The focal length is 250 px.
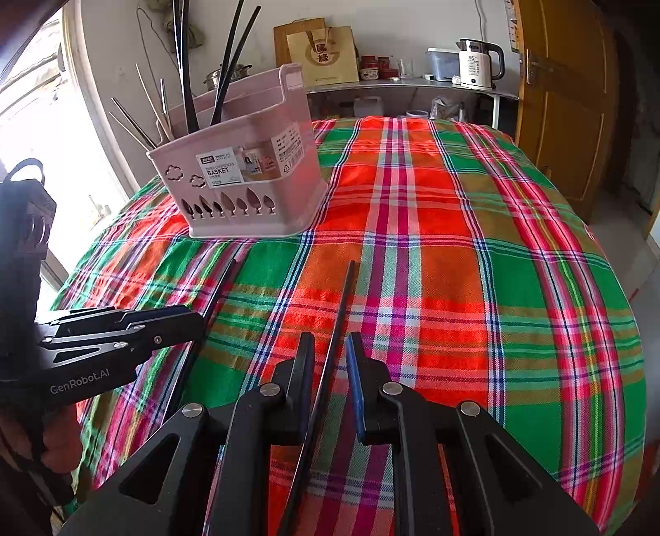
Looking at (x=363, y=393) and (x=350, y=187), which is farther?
(x=350, y=187)

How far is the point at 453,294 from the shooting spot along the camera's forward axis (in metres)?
0.147

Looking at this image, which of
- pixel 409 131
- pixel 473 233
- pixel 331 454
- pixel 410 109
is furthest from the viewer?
pixel 410 109

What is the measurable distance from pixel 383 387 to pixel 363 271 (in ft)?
0.346

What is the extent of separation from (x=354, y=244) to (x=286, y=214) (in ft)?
0.209

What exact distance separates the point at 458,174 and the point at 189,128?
0.904ft

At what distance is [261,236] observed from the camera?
224 mm

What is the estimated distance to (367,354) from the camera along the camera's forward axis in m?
0.135

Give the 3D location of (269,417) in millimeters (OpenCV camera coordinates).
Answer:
(-18, 43, 68)

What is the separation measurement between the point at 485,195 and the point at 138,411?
14.05 inches

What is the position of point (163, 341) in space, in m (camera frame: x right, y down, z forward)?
(-0.099, 0.039, 0.126)

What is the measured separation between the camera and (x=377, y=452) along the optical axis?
9.9 centimetres

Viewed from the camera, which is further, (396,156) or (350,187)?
(396,156)

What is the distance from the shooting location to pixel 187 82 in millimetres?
124

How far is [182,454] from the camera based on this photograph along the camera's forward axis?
4.6cm

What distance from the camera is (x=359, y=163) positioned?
0.289 meters

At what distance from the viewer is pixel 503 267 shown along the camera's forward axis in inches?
5.96

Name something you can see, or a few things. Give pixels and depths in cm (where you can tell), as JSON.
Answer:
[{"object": "kettle", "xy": [478, 62]}, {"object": "wooden door", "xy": [565, 103]}, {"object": "paper bag", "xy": [325, 54]}, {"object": "pink divided chopstick basket", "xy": [247, 198], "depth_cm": 20.0}]
